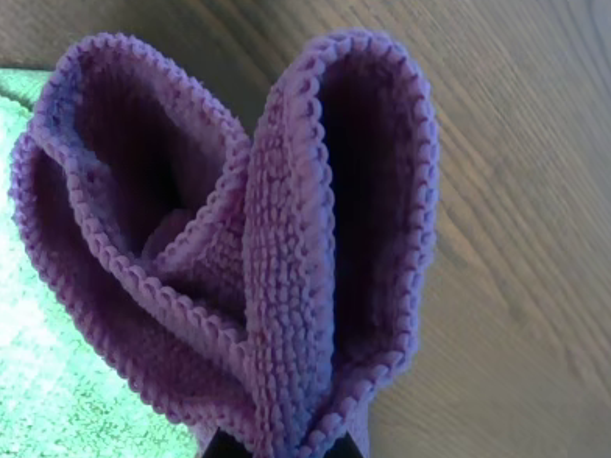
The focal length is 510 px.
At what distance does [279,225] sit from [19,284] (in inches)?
5.06

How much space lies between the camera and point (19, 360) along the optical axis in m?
0.163

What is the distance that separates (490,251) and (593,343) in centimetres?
15.1

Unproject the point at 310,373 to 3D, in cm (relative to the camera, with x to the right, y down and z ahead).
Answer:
(0.1, 2.0, 7.1)

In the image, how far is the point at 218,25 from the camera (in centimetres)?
23.0

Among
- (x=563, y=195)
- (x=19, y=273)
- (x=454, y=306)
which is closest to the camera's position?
(x=19, y=273)

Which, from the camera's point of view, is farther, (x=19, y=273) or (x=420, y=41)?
(x=420, y=41)

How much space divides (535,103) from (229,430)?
0.353 m

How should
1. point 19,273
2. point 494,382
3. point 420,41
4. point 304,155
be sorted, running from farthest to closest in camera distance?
1. point 494,382
2. point 420,41
3. point 19,273
4. point 304,155

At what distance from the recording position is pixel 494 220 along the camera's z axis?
0.342 metres

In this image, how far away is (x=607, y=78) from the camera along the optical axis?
0.410 m

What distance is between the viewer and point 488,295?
341mm

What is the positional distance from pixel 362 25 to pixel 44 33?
6.31 inches

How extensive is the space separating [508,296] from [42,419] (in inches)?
11.65

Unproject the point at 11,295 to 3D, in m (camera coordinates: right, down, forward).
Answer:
(-0.096, 0.022, 0.159)

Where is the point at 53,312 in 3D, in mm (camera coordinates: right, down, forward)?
(-86, 28, 166)

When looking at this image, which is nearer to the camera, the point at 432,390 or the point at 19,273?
the point at 19,273

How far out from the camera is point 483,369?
343 mm

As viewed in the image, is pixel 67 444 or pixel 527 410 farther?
pixel 527 410

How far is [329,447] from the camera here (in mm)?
73

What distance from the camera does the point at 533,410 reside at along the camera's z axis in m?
0.375

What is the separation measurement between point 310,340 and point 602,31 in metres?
0.437

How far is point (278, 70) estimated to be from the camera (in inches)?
9.71
